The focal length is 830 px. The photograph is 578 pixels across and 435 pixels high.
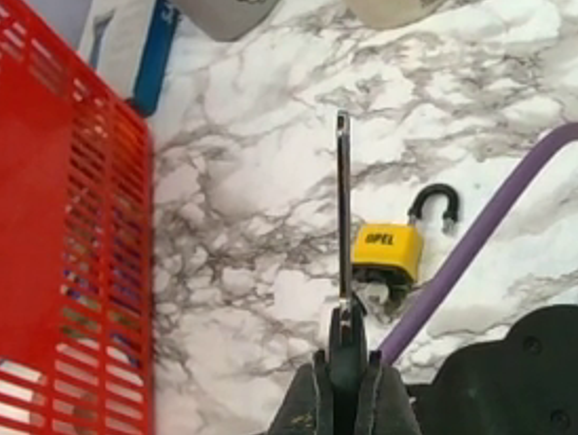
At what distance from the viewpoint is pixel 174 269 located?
734mm

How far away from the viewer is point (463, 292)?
54.4 centimetres

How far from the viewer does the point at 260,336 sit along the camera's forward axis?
2.088 feet

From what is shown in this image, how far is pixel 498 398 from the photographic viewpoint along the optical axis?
0.24 meters

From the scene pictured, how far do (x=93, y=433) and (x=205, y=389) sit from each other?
0.09 metres

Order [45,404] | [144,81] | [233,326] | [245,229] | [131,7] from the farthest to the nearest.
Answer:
[131,7] → [144,81] → [245,229] → [233,326] → [45,404]

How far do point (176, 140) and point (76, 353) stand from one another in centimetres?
27.4

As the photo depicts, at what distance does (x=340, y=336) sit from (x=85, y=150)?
608 millimetres

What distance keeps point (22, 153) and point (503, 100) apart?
35.5cm

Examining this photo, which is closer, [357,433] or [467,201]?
[357,433]

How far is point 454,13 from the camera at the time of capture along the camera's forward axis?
0.67 meters

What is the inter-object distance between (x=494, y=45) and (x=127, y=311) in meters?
0.36

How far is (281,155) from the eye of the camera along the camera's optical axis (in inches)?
28.26

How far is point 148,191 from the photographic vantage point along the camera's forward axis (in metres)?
0.79

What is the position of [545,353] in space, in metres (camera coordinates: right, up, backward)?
(0.082, -0.043, -0.255)

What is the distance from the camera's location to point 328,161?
680 mm

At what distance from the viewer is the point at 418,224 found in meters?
0.59

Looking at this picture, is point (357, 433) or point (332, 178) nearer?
point (357, 433)

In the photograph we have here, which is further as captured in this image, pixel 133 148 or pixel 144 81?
pixel 144 81

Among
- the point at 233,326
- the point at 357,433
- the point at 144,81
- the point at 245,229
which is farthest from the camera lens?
the point at 144,81

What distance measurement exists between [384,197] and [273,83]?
20.0cm

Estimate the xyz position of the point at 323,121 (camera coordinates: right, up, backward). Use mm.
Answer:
(31, 80, -706)

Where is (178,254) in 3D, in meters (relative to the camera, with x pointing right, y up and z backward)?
(-0.095, -0.033, -0.740)
